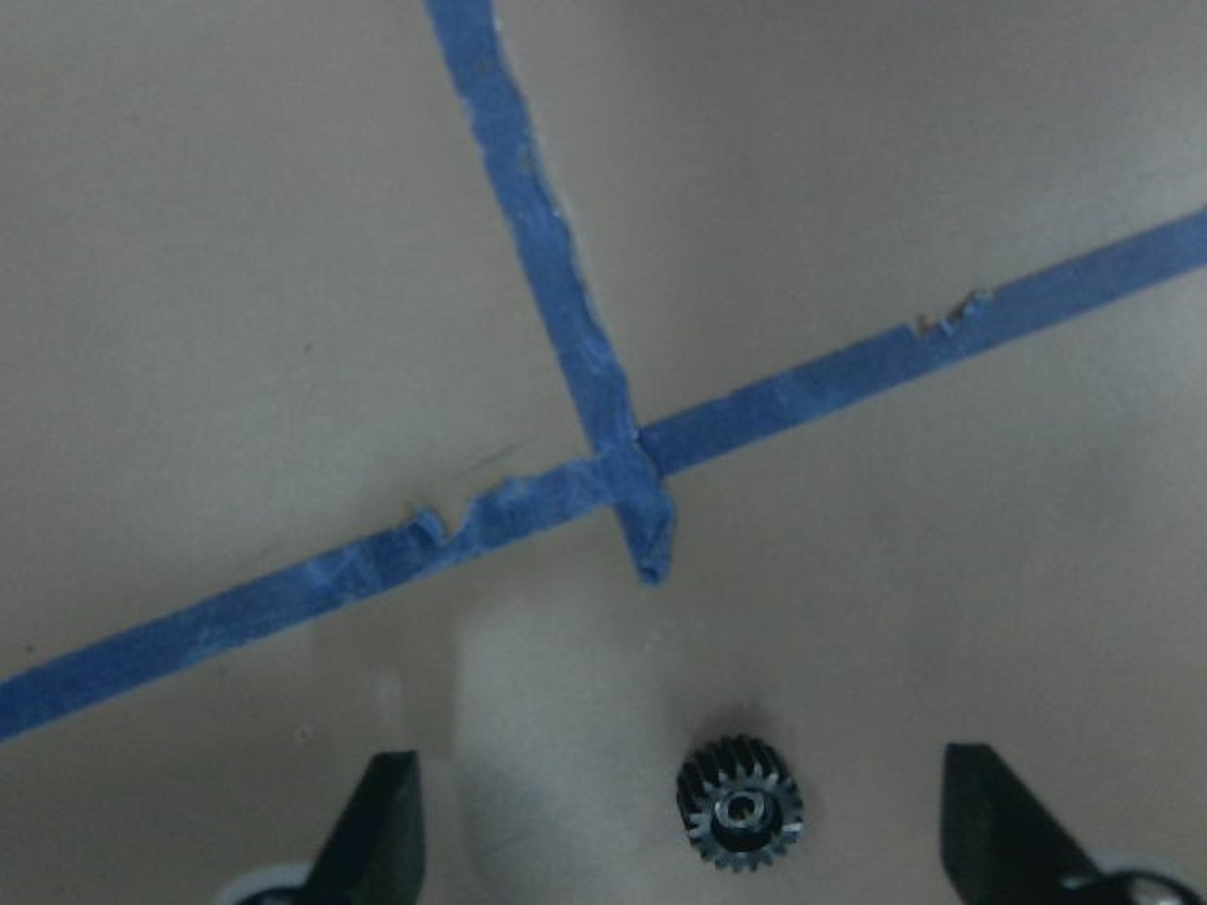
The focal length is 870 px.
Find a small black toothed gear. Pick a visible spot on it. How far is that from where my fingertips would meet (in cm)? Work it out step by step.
Where the fingertips would meet: at (676, 769), depth ≈ 16.0 cm
Small black toothed gear: at (740, 796), depth ≈ 16.2 cm
Forward = object depth - fingertip depth = 16.2 - 16.0 = 0.2 cm
Right of the fingertips ≈ 1.2 cm
Down from the fingertips ≈ 0.6 cm
Straight-line distance = √(forward² + right² + down²) = √(0.2² + 1.2² + 0.6²) = 1.4 cm
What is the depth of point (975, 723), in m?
0.17
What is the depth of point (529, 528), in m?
0.15
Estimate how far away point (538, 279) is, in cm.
14.4
